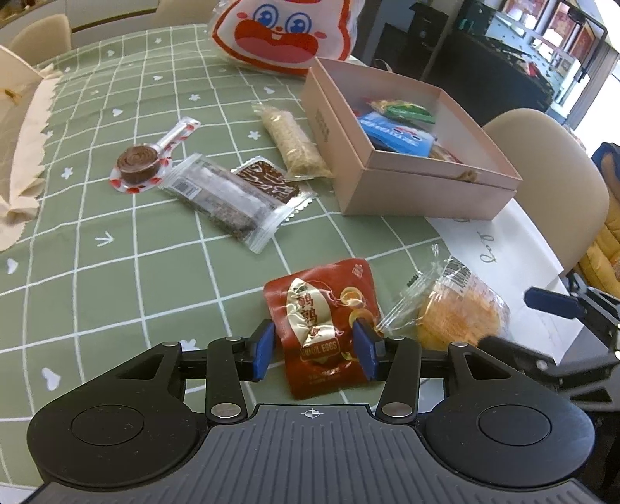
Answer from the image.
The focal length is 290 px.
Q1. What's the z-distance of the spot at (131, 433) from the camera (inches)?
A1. 1.8in

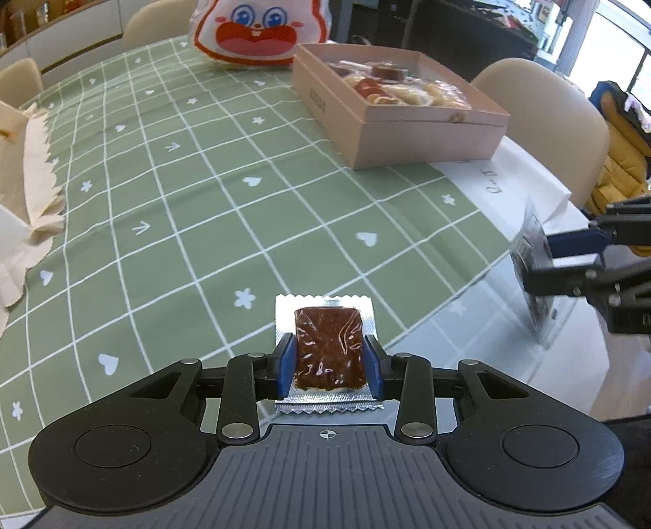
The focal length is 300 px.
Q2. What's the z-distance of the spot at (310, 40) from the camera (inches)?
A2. 14.5in

